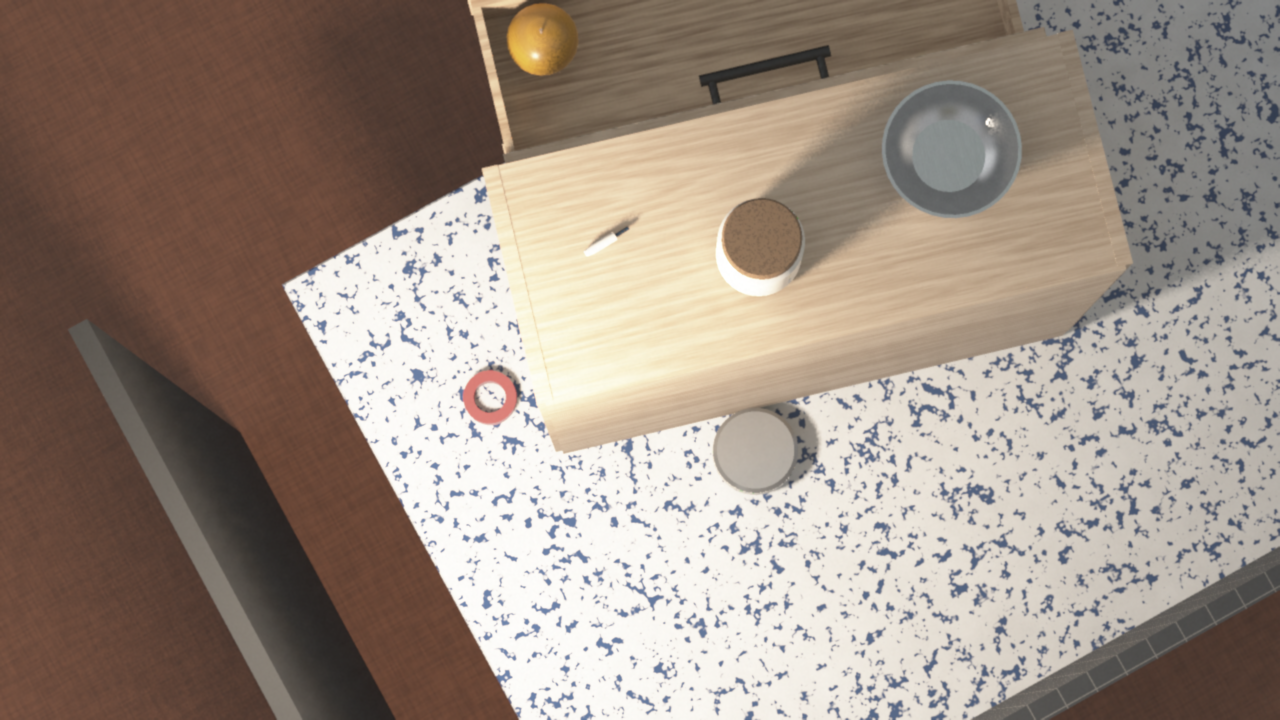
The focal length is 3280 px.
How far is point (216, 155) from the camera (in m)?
4.167
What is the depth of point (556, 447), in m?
3.243
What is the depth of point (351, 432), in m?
4.123
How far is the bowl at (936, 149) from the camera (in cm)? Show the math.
Actual size ~ 12.0 cm
Edge pixels: (882, 149), (1021, 149)
Size in pixels = 1021 - 882 = 139 px
Distance from the camera = focal length * actual size / size in pixels = 3280 * 12.0 / 139 = 283.2 cm
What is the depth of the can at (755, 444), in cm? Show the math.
Actual size ~ 8.6 cm
Edge pixels: (755, 408), (755, 494)
Size in pixels = 494 - 408 = 86 px
Distance from the camera = focal length * actual size / size in pixels = 3280 * 8.6 / 86 = 328.0 cm
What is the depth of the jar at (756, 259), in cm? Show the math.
Actual size ~ 8.5 cm
Edge pixels: (748, 293), (771, 199)
Size in pixels = sqrt((771 - 748)**2 + (293 - 199)**2) = 97 px
Distance from the camera = focal length * actual size / size in pixels = 3280 * 8.5 / 97 = 287.4 cm
